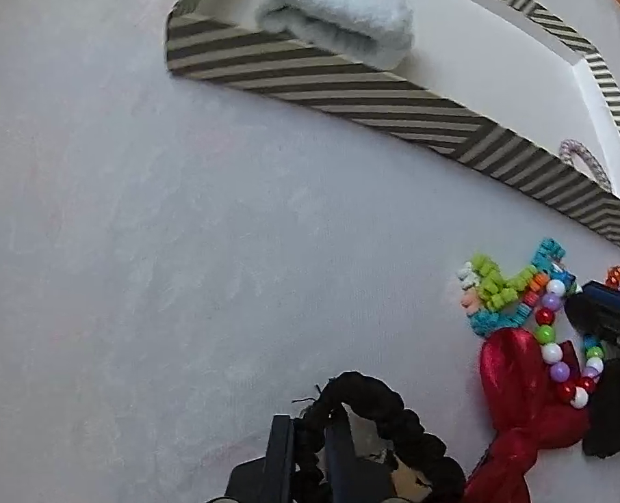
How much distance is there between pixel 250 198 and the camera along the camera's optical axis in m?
0.165

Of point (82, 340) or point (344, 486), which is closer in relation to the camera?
point (344, 486)

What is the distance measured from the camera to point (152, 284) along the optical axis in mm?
140

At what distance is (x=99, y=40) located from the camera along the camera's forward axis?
0.583 feet

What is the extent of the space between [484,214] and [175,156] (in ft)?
0.489

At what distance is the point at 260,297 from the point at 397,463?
74mm

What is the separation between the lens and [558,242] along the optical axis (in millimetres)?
216

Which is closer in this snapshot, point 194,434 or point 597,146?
point 194,434

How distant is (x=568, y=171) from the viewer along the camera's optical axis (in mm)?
192

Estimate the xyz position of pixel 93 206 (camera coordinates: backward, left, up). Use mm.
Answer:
(-145, 81, 19)

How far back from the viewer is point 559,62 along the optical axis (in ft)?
1.090

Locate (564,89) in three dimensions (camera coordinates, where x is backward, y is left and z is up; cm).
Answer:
(-30.9, -22.4, 15.5)

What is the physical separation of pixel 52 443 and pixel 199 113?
0.143 metres

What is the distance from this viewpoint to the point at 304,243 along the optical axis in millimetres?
164

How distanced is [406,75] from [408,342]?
0.157m

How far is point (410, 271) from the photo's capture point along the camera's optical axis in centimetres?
17.4

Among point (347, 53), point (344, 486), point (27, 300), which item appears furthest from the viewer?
point (347, 53)

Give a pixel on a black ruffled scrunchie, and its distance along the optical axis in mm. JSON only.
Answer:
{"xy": [380, 428], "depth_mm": 121}
